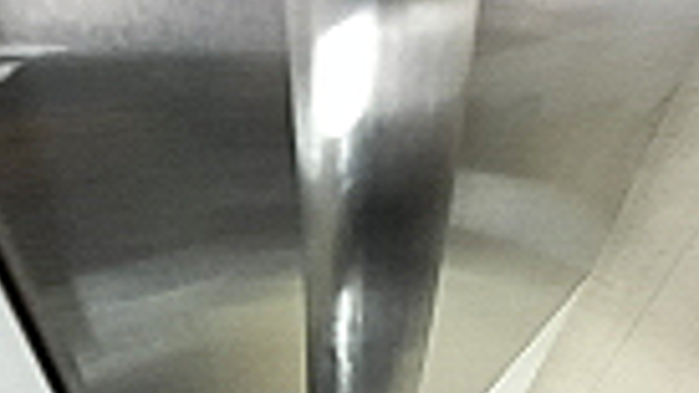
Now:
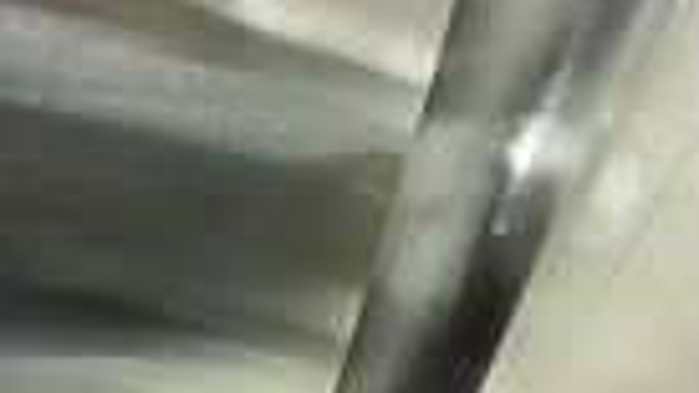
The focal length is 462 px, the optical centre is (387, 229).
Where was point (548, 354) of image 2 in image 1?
[695, 253]
